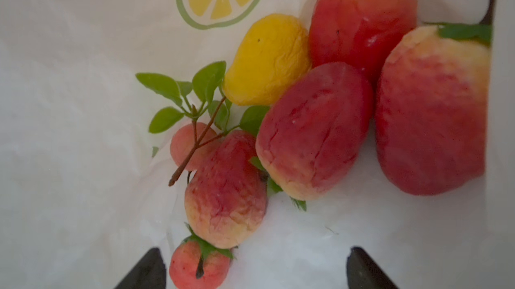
Using the big peach @ (x=433, y=89) as the baseline, is the lemon @ (x=272, y=62) closer to the camera or farther from it?
farther
quick one: does the big peach @ (x=433, y=89) have to move left or right to line up with the gripper?
left
Down or up in the image: which way moves the gripper toward the big peach @ (x=433, y=89)?
up
